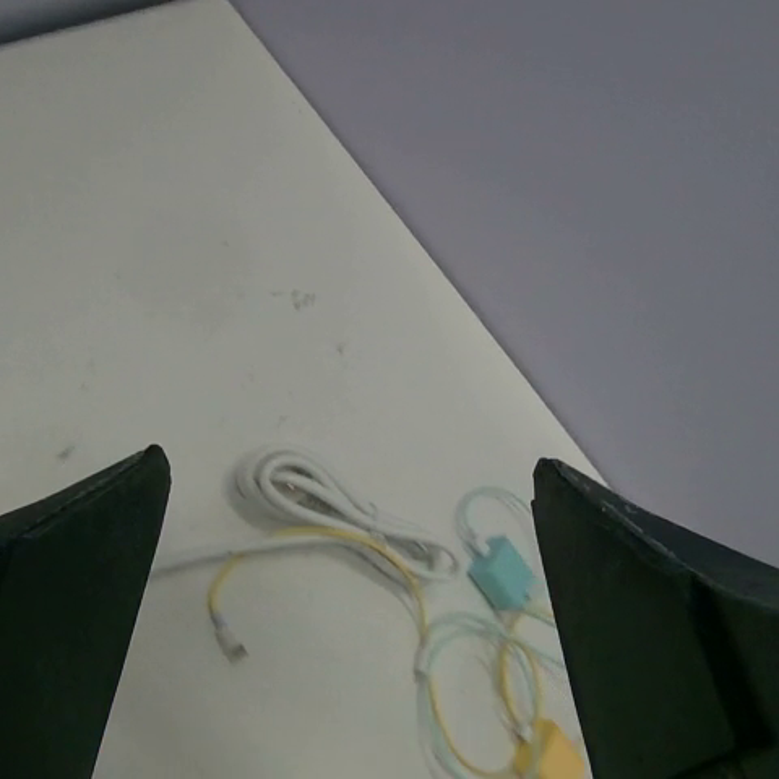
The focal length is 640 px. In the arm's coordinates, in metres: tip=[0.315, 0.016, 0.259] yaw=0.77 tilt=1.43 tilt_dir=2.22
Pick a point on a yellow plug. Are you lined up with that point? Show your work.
Yellow plug: at (555, 755)
Spot straight below the gripper: (30, 605)
Error right in the image ~ 0.381 m
Error up in the image ~ -0.064 m
Image right, in the arm's axes = (cos(yaw), sin(yaw)) = (cos(0.77), sin(0.77)) = (0.718, 0.696)
Image up, in the arm's axes = (-sin(yaw), cos(yaw)) = (-0.696, 0.718)
Move = error right * image right + error up * image up = 0.381 * (0.718, 0.696) + (-0.064) * (-0.696, 0.718) = (0.318, 0.219) m
New position = tip + move = (0.315, 0.016) + (0.318, 0.219) = (0.633, 0.235) m
Length of the move = sqrt(0.318**2 + 0.219**2) = 0.386 m
Lined up (within 0.02 m)? 0.386 >= 0.02, so no
